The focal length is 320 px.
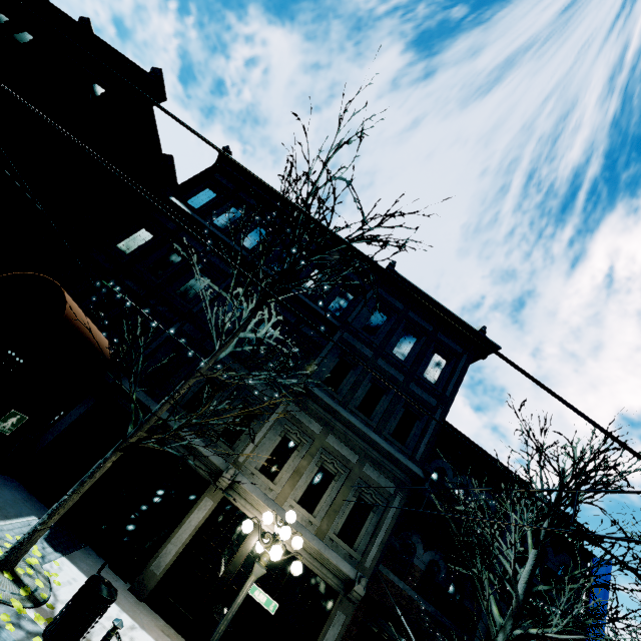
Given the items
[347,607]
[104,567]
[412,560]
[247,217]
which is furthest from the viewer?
[247,217]

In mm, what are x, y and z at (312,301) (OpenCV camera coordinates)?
(-327, -808, 13969)

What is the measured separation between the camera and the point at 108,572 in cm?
841

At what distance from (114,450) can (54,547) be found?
3270 millimetres

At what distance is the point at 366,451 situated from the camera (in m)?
11.3

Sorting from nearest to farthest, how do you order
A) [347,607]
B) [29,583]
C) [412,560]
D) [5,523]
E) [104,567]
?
1. [29,583]
2. [5,523]
3. [104,567]
4. [347,607]
5. [412,560]

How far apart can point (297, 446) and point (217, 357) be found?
486 centimetres

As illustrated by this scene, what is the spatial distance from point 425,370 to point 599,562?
24.8 ft

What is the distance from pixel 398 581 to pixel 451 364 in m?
8.20

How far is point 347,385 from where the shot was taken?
493 inches

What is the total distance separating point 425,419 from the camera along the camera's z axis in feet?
41.7

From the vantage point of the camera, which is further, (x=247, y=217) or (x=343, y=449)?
(x=247, y=217)

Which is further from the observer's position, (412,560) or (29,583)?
(412,560)

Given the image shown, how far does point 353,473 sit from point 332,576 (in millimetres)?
2878

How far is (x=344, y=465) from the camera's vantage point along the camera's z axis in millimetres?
11141

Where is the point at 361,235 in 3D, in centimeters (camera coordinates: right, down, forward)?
(90, -188, 712)

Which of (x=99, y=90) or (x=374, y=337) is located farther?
(x=99, y=90)

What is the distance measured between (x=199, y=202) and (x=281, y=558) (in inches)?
566

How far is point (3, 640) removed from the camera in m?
4.61

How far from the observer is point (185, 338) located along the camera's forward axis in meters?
12.0

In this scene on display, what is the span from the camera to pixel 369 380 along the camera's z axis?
12.9 meters

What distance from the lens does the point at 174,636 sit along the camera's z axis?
8.07 metres

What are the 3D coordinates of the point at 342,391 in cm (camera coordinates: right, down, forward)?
(83, 273, 1238)
